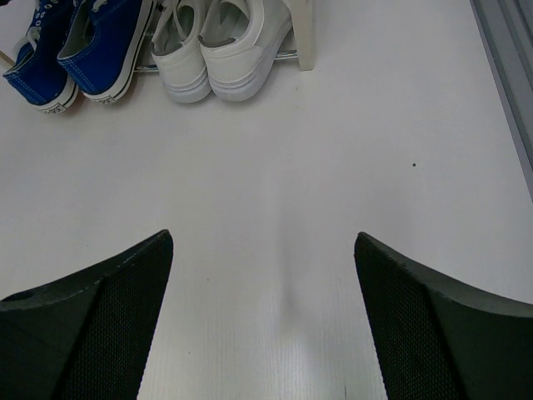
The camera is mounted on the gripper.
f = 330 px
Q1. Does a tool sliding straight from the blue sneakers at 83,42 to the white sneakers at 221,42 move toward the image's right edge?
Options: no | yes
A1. yes

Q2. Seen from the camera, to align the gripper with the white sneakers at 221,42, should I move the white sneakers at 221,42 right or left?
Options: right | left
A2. right

